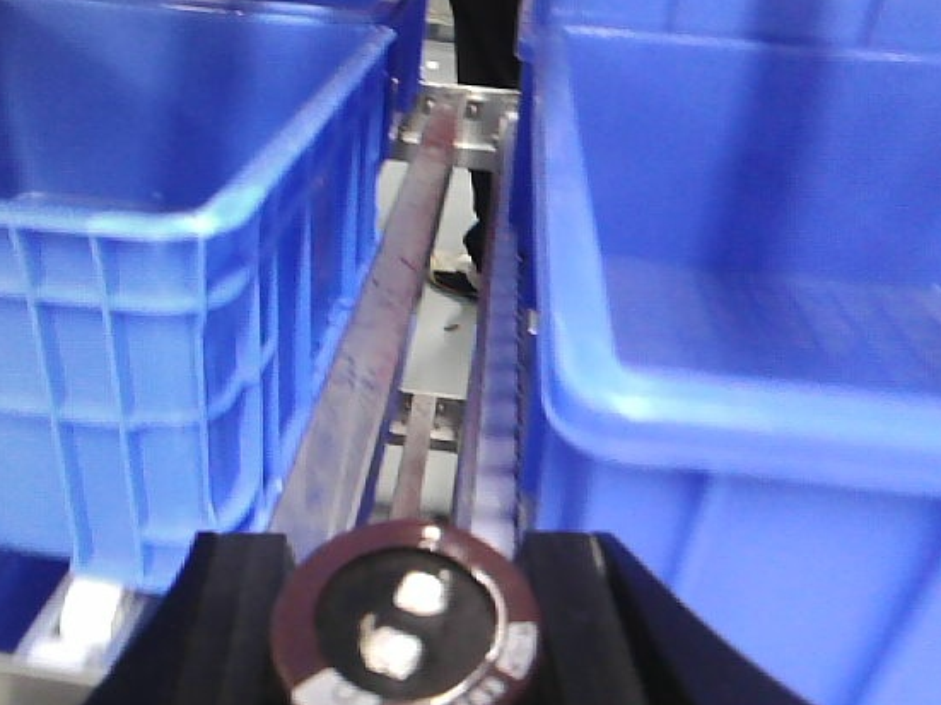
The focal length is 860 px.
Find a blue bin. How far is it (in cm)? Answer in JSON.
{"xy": [742, 405], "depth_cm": 20.4}
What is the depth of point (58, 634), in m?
0.350
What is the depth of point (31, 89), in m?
0.649
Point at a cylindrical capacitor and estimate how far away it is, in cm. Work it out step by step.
Location: (405, 635)
Edge pixels: (274, 661), (535, 661)
Size in the image = 535 - 274 = 261 px
Physical size ~ 2.5 cm
Distance = focal length * physical size / size in the image = 860 * 2.5 / 261 = 8.2 cm
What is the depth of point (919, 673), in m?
0.255
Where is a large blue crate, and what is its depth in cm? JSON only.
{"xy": [147, 425], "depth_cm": 30.8}
